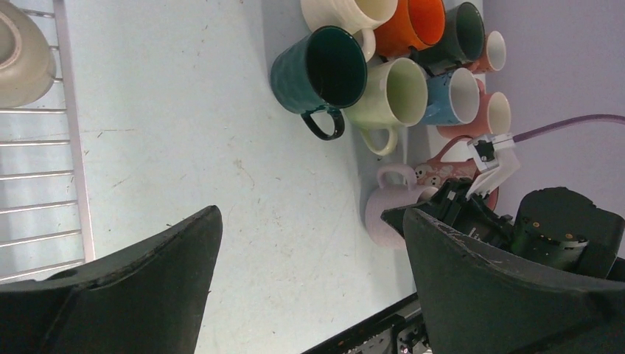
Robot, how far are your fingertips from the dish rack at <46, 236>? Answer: Distance is 25.9 centimeters.
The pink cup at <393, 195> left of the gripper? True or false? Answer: false
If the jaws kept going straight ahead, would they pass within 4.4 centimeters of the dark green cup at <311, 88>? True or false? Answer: false
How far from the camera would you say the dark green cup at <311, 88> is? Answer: Close to 32.8 centimeters.
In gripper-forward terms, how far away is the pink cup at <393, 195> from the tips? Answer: Roughly 18.9 centimeters.
